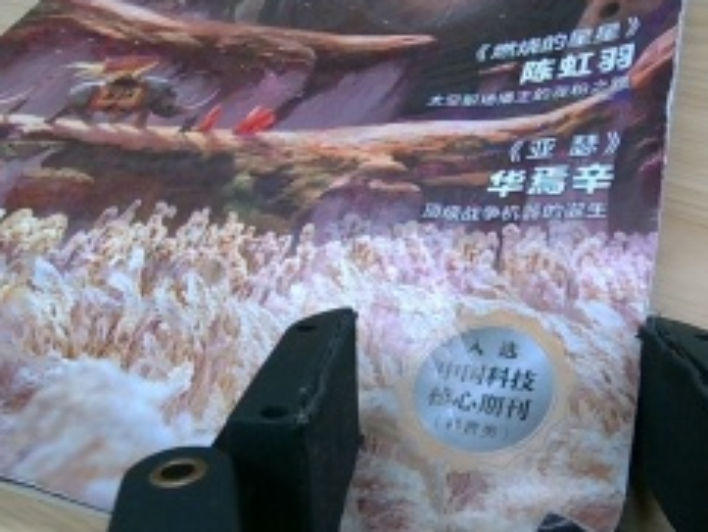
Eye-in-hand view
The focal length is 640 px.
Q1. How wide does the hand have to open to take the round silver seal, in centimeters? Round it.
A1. 2 cm

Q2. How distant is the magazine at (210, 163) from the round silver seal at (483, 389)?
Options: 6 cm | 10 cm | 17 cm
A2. 10 cm

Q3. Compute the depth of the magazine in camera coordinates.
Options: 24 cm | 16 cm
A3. 16 cm

